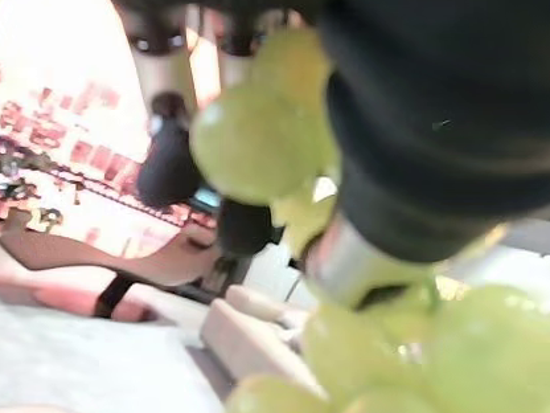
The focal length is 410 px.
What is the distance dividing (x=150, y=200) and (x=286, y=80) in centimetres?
7.1

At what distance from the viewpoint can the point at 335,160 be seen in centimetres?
8.8

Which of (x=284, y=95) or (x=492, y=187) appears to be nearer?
(x=492, y=187)

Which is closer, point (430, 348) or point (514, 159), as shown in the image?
point (514, 159)

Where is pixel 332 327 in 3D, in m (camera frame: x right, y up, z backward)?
(0.014, -0.029, -0.097)

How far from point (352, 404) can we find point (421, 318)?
2.1 cm

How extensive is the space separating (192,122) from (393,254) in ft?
0.213

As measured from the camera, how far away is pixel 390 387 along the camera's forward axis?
75 millimetres

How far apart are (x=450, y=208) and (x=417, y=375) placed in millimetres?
40

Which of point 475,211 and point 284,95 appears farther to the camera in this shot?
point 284,95

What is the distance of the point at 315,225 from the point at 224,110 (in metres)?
0.039

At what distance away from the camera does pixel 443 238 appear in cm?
5.5

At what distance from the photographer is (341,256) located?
72mm

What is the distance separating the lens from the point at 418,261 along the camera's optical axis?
61 millimetres

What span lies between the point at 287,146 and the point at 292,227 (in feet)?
0.119

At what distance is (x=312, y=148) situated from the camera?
0.085m

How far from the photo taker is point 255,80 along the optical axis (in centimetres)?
8.6

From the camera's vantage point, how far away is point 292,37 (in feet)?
0.264

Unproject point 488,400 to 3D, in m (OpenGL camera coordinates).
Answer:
(0.035, -0.031, -0.065)

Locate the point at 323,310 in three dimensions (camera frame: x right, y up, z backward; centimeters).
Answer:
(1.2, -2.6, -10.3)

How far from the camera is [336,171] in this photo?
0.088 m
